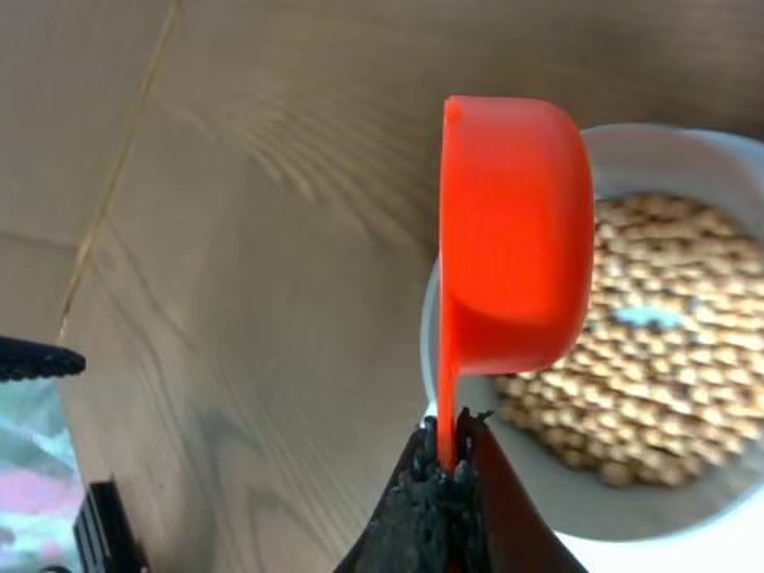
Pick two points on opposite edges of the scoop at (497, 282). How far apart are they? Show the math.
Real size ≈ 2.8 cm
Endpoints: (440, 282), (587, 284)
Apparent size = √((587 − 440)² + (284 − 282)²) = 147 px
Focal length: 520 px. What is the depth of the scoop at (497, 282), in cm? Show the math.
Depth = focal length × real size ÷ apparent size = 520 × 2.8 ÷ 147 = 9.9 cm
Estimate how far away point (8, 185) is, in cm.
69.6
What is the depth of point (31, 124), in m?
0.681
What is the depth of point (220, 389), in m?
0.442
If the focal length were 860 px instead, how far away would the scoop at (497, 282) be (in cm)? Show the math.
Depth = focal length × real size ÷ apparent size = 860 × 2.8 ÷ 147 = 16.4 cm
